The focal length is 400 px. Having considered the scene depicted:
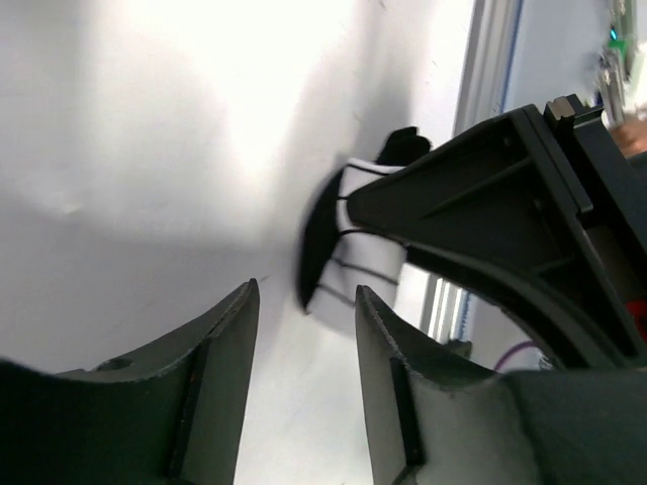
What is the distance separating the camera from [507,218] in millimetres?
149

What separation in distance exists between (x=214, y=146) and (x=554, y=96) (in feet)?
1.669

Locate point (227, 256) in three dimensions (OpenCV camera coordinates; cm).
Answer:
(-3.6, 0.4, 15.2)

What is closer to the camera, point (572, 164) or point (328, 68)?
point (572, 164)

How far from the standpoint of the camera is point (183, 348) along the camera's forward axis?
0.084 m

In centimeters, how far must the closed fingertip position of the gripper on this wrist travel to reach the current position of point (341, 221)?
4.6

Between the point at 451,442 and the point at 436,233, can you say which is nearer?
the point at 451,442

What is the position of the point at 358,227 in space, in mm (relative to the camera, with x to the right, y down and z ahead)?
(16, -8, 177)

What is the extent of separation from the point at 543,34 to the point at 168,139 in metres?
0.440

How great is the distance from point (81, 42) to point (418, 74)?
0.185 metres

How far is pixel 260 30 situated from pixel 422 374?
0.439ft

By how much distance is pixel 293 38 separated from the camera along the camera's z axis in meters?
0.158

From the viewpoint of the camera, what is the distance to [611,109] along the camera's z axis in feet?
2.669

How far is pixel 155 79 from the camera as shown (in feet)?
0.393

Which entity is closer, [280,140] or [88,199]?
[88,199]

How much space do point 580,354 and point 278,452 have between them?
0.144m

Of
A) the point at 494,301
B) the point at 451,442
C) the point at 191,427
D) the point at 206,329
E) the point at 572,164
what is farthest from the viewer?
the point at 494,301

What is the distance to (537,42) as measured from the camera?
399mm

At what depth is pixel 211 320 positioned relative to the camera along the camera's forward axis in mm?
103

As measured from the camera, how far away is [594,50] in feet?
2.135

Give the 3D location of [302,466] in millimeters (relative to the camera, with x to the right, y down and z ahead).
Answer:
(-11, 121, 216)

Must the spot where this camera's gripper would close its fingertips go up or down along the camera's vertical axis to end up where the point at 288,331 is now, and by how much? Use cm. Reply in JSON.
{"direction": "down", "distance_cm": 2.3}

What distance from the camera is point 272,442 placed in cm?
19.2

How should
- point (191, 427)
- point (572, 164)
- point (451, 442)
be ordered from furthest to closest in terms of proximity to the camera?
point (572, 164) → point (191, 427) → point (451, 442)

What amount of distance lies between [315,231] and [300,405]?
0.302 feet

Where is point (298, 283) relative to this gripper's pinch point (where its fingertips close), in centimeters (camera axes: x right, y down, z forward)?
(-0.5, 0.0, 3.7)

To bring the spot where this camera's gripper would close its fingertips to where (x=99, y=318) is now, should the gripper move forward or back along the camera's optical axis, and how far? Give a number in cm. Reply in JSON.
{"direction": "back", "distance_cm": 3.0}
